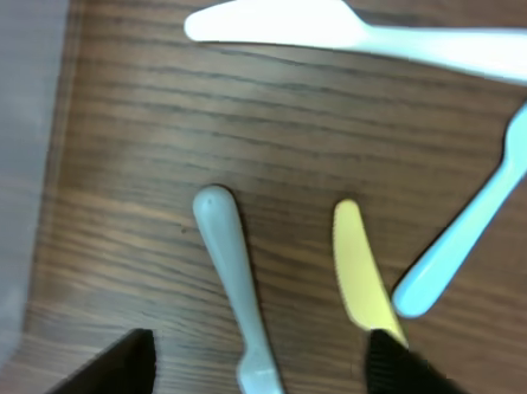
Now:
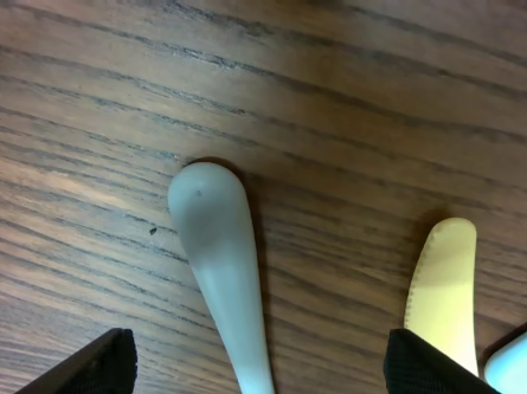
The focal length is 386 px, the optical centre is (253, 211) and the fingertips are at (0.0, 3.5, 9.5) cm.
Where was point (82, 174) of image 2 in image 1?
[144, 201]
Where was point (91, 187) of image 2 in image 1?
[149, 208]
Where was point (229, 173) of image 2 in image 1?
[225, 191]
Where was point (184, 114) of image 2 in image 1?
[199, 162]
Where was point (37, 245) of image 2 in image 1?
[114, 249]
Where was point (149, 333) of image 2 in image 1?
[182, 303]
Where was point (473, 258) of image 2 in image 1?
[364, 233]
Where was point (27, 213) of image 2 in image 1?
[110, 228]
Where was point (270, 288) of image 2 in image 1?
[255, 260]
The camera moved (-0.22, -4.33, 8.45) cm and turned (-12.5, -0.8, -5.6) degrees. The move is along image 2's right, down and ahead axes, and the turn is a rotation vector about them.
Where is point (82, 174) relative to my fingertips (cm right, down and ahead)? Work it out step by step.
Same point in image 1: (144, 201)
Lens distortion: small
Without the rotation = (144, 201) rotated by (12.5, 0.8, 5.6) degrees = (152, 104)
Shift in x = 152 − 82 = 70 px
Pixels from centre = 152 − 253 = -101 px
Depth = (focal length × move right − pixels from centre × move ahead) / shift = (386 × (-0.22) − (-101) × 8.45) / 70 = (-84.92 − (-853.45)) / 70 = 768.53 / 70 = 11.0 cm
Right of the camera = (x − centre x) × depth / focal length = (82 − 253) × 11.0 / 386 = -4.9 cm
Down from the camera = (y − centre y) × depth / focal length = (174 − 211) × 11.0 / 386 = -1.1 cm
From the fingertips = (right, down, depth) − fingertips = (-4.9, -1.1, 11.0) − (0.0, 3.5, 9.5) = (-4.9, -4.6, 1.5) cm
Is that point where the fingertips would close? no
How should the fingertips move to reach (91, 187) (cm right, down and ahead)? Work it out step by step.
Same point in image 1: (149, 208)
Lens distortion: small
Without the rotation = (149, 208) rotated by (12.5, 0.8, 5.6) degrees = (157, 112)
Shift in y = 112 − 187 = -75 px
Pixels from centre = 112 − 211 = -99 px
Depth = (focal length × move down − pixels from centre × move ahead) / shift = (386 × (-4.33) − (-99) × 8.45) / (-75) = (-1671.38 − (-836.55)) / (-75) = -834.83 / (-75) = 11.1 cm
Right of the camera = (x − centre x) × depth / focal length = (91 − 253) × 11.1 / 386 = -4.7 cm
Down from the camera = (y − centre y) × depth / focal length = (187 − 211) × 11.1 / 386 = -0.7 cm
From the fingertips = (right, down, depth) − fingertips = (-4.7, -0.7, 11.1) − (0.0, 3.5, 9.5) = (-4.7, -4.2, 1.6) cm
Is that point where the fingertips would close? no
